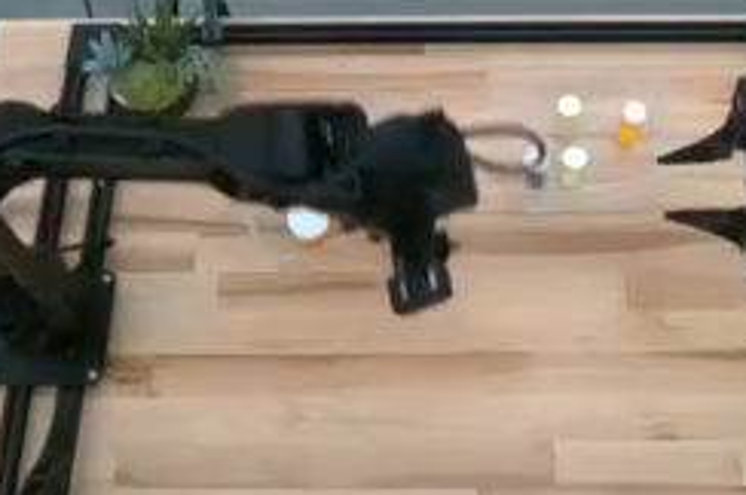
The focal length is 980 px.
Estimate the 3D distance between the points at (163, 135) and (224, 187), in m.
0.059
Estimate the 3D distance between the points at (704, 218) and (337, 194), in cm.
32.8
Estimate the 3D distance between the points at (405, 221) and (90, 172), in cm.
26.0
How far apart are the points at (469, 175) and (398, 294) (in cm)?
11.9
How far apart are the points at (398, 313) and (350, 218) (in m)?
0.099
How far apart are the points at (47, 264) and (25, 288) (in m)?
0.043
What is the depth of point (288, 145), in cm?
70.7
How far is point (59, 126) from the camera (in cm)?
66.8
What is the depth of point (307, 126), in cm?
72.4
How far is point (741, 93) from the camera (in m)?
0.861
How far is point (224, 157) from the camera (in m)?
0.694
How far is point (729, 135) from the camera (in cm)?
85.7
